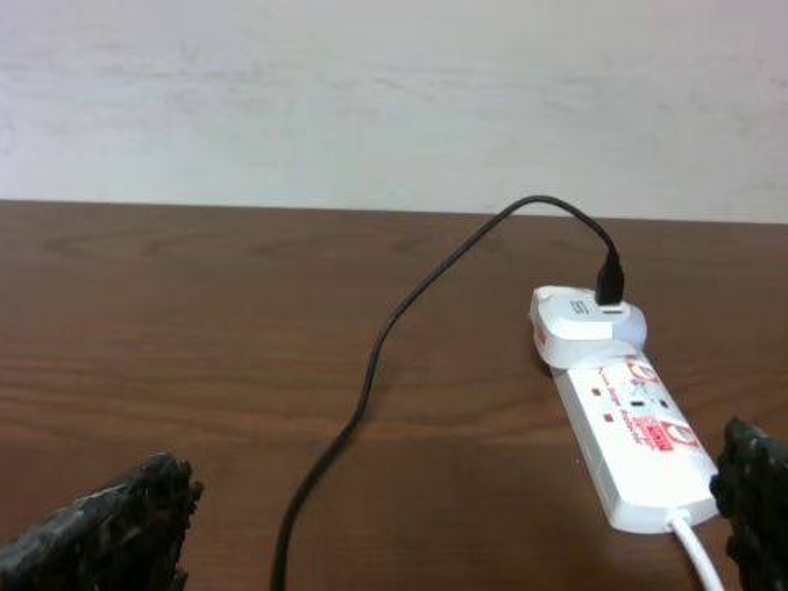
Is the width of the white adapter at pixel (x=652, y=467) above 100 mm? Write 1 for yes and 0 for no. 0
Depth reading at the white adapter at pixel (x=652, y=467)? 277 mm.
